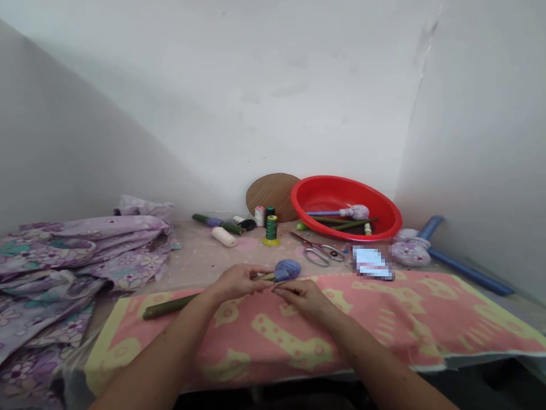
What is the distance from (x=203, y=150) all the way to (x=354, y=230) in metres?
0.718

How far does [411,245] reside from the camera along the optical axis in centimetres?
49.7

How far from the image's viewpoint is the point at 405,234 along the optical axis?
590mm

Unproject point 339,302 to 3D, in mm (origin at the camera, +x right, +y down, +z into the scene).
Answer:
(132, 256, 367)

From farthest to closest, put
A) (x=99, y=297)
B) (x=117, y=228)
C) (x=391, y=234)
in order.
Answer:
(x=391, y=234) > (x=117, y=228) > (x=99, y=297)

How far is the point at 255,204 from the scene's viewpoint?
752 mm

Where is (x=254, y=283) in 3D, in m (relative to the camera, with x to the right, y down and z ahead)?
(-0.034, 0.180, 0.309)

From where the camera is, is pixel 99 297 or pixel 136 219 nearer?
pixel 99 297

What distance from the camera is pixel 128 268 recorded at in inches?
15.71

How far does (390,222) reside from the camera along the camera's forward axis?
0.666 m

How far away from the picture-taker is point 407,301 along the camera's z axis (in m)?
0.376

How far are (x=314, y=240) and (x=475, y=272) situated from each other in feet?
1.287

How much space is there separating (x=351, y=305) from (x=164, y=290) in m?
0.383

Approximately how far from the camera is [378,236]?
568 millimetres

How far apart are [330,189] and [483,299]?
1.628 ft

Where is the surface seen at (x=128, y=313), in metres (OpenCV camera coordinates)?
(-0.260, 0.258, 0.308)

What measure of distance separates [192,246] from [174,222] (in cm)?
26.0

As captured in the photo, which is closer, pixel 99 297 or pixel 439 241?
pixel 99 297

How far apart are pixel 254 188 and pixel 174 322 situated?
57.2cm

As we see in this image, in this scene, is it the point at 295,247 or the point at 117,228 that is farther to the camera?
the point at 295,247

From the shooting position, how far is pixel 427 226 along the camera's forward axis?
0.587 meters

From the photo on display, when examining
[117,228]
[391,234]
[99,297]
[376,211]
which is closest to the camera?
[99,297]

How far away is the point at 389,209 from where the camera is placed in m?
0.682
